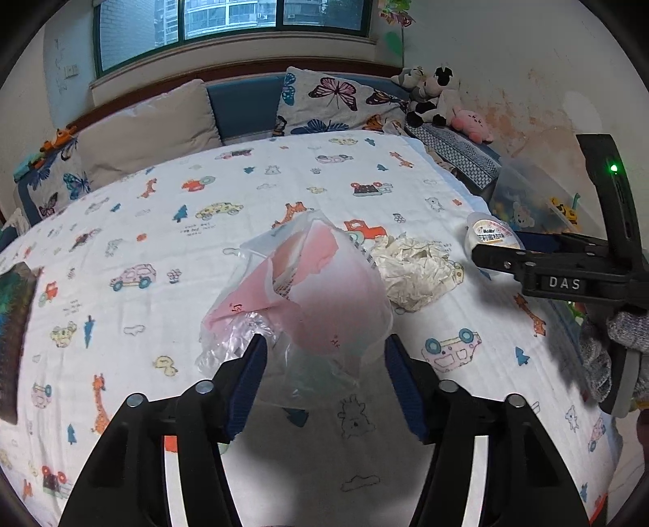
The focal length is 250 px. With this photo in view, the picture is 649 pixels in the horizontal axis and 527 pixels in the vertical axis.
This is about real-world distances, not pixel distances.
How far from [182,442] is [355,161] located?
355mm

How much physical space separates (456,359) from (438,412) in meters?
0.105

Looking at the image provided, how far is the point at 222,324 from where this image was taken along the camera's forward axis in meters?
0.127

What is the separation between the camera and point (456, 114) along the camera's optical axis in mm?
840

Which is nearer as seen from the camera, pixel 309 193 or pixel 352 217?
pixel 352 217

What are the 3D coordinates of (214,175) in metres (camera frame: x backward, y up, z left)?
(-0.285, 0.130, 0.142)

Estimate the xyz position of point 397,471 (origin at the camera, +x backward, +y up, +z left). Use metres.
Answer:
(-0.106, -0.112, -0.043)

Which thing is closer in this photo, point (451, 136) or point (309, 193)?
point (309, 193)

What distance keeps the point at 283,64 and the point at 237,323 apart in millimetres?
1408

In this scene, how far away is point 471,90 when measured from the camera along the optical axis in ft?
2.615

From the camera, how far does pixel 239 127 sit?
87.4cm

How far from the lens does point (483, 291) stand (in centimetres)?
19.1

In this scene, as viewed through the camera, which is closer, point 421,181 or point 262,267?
point 262,267

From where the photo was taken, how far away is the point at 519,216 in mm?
612

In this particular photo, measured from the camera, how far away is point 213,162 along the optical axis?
310mm

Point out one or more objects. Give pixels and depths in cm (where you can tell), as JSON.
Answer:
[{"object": "clear lidded cup", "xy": [493, 234]}, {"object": "crumpled paper wad", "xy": [414, 272], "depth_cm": 14.1}, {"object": "grey knit glove", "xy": [626, 327]}]

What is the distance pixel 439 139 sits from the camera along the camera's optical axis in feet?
2.995

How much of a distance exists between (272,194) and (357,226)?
101 millimetres
